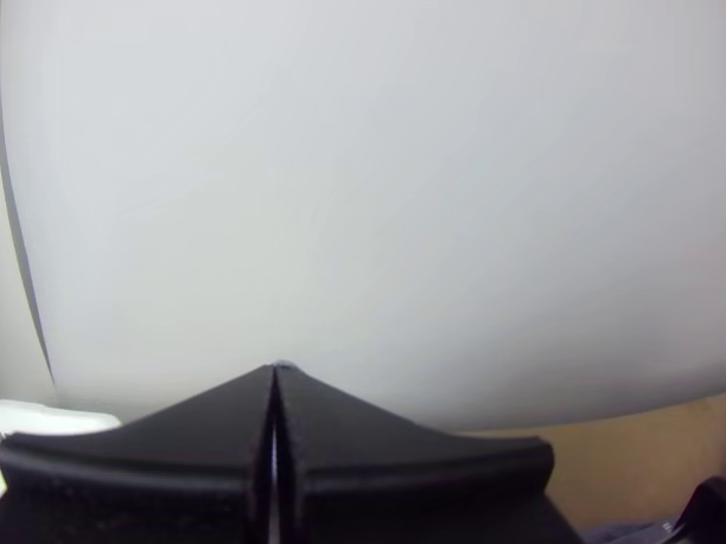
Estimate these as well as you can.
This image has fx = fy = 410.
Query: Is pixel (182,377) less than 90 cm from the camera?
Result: yes
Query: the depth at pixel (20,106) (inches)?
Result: It's 16.9 in away.
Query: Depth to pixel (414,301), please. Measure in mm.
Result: Roughly 464 mm.
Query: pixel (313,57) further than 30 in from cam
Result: no
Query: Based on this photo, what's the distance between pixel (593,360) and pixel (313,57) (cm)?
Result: Roughly 49.7 cm in a straight line.
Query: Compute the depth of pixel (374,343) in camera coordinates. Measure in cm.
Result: Pixel (374,343) sits about 48.3 cm away.
